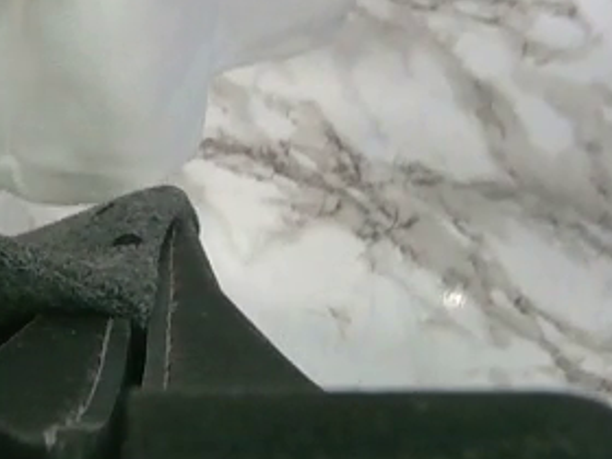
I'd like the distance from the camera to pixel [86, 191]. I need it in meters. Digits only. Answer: 0.196
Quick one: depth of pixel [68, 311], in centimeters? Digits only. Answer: 10.0
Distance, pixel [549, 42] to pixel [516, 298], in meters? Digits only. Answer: 0.178
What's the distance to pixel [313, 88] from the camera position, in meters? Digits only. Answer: 0.523
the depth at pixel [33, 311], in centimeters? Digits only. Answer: 10.7
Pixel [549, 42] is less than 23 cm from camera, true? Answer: No.
